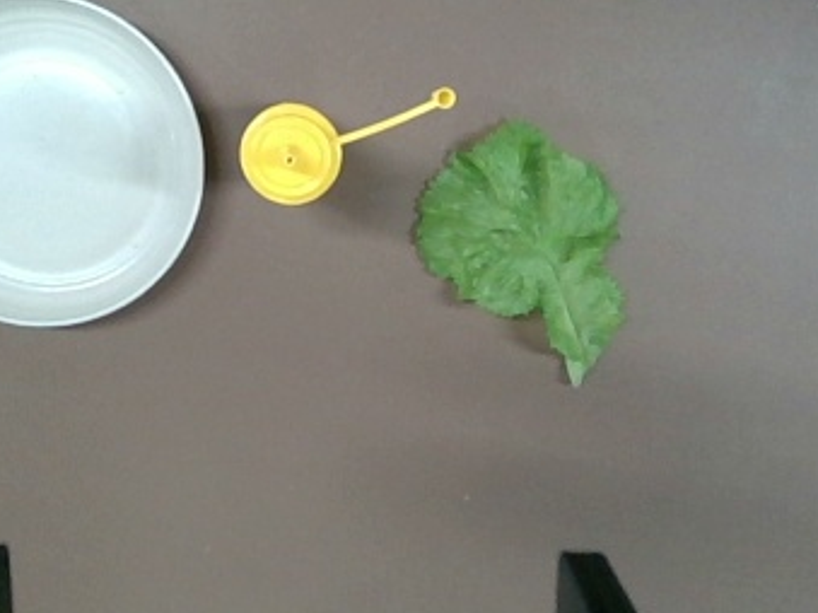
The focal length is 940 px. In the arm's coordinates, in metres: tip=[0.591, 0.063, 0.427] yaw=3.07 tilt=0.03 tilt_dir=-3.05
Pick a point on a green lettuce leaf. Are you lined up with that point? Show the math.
Green lettuce leaf: at (517, 218)
Where the gripper would land: (309, 252)
Gap right in the picture ≈ 0.129 m
Gap up in the picture ≈ 0.021 m
Picture right, in the arm's axes = (cos(yaw), sin(yaw)) = (cos(3.07), sin(3.07)) = (-0.997, 0.072)
Picture up, in the arm's axes = (-sin(yaw), cos(yaw)) = (-0.072, -0.997)
Move = gap right × picture right + gap up × picture up = 0.129 × (-0.997, 0.072) + 0.021 × (-0.072, -0.997) = (-0.130, -0.012) m
New position = tip + move = (0.591, 0.063) + (-0.130, -0.012) = (0.461, 0.051) m
Length of the move = √((-0.130)² + (-0.012)²) = 0.131 m
Lined up (within 0.02 m)? 0.131 ≥ 0.02, so no
